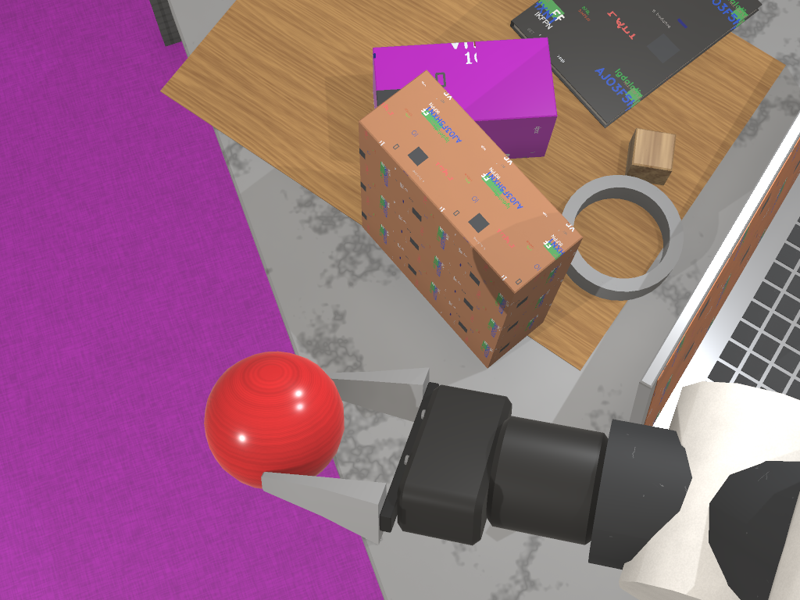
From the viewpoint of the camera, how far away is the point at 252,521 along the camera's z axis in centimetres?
154.8

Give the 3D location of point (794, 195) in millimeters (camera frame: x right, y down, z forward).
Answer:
(317, -84, 985)

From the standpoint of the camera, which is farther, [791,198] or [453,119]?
[791,198]

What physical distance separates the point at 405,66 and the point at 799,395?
39.2 cm

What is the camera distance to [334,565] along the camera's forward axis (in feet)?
5.03

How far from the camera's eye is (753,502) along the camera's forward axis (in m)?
0.53

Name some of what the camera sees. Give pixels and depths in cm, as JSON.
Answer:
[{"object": "block", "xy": [651, 155], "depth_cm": 97.0}]

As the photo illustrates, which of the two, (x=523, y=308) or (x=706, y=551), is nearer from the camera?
(x=706, y=551)

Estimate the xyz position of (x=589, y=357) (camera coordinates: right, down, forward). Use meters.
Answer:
(0.148, 0.045, 0.956)

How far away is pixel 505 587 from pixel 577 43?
44.8 cm

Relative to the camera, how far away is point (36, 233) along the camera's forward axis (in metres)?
1.65

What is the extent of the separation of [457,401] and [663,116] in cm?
46.7

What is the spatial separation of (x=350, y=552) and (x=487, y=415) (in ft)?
3.11

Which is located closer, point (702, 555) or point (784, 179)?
point (702, 555)

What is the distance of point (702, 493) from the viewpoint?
565mm

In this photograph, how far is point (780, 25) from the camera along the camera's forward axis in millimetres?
1043

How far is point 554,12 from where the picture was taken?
1.03 metres

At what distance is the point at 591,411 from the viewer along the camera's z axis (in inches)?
37.13
